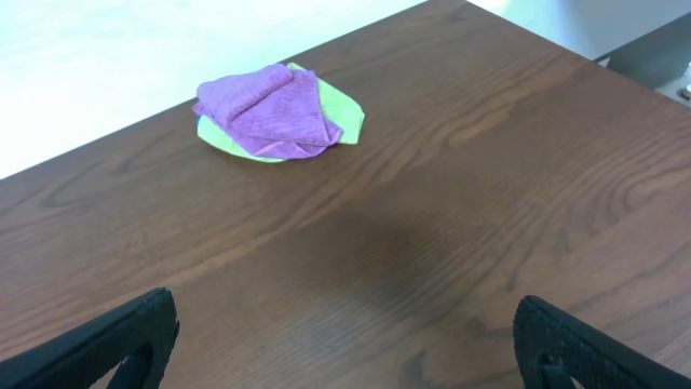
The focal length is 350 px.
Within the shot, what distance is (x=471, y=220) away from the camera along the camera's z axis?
384mm

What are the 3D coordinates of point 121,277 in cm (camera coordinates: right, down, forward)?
(-25.6, 9.8, 40.3)

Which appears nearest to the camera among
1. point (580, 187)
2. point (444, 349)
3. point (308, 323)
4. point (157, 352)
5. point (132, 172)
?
point (157, 352)

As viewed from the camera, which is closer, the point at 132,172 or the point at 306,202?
the point at 306,202

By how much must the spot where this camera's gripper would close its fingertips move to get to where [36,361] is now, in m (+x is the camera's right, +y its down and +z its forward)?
(-0.050, -0.007, -0.037)

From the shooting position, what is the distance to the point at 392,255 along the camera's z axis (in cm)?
37.3

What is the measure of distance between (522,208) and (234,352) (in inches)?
13.16

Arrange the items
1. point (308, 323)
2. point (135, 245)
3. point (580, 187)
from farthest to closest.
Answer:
point (135, 245) → point (580, 187) → point (308, 323)

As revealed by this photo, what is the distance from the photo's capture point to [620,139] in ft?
1.387

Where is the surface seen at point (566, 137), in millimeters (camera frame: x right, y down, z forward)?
(281, -69, 437)

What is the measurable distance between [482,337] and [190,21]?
600 mm

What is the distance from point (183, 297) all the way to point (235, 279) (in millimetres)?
60

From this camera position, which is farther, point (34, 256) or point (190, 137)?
point (190, 137)

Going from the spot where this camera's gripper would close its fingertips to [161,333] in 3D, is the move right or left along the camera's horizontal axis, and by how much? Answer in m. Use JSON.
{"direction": "left", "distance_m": 0.046}

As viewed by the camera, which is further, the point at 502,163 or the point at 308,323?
the point at 502,163

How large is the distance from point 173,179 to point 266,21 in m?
0.323

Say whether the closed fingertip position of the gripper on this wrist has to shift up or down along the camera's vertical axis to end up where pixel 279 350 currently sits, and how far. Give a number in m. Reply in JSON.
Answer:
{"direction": "down", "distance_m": 0.114}

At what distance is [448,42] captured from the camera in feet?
1.970

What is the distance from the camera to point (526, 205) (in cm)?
38.6

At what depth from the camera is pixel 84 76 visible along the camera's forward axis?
53.3 cm

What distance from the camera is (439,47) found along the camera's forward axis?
595mm

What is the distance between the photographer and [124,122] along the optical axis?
592 millimetres

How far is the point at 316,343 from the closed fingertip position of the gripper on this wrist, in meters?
0.258

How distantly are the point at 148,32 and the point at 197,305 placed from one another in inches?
17.02

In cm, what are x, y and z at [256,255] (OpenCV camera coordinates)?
(-9.7, 7.1, 39.6)

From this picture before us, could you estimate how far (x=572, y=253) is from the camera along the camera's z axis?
346mm

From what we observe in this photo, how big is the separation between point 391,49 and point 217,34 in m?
0.297
